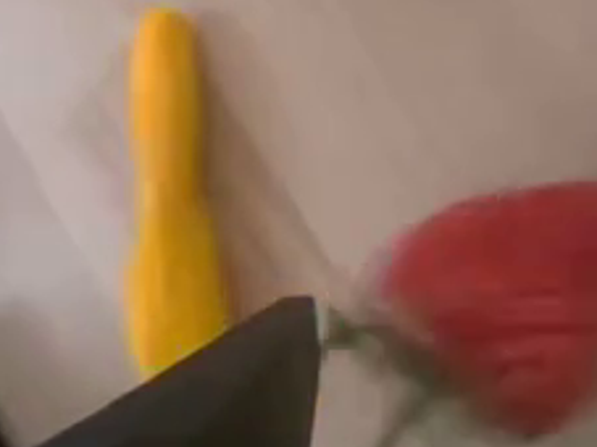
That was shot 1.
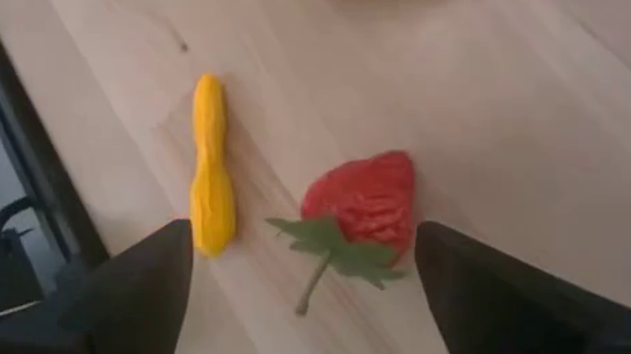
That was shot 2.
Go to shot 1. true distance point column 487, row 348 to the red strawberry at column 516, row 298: 0.8 cm.
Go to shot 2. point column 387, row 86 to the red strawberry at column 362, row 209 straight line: 4.5 cm.
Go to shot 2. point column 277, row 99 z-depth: 16.4 cm.
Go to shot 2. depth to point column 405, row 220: 12.9 cm.
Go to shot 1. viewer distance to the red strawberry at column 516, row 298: 10.8 cm.
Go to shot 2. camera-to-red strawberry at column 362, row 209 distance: 12.5 cm.
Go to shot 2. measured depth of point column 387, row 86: 14.6 cm.
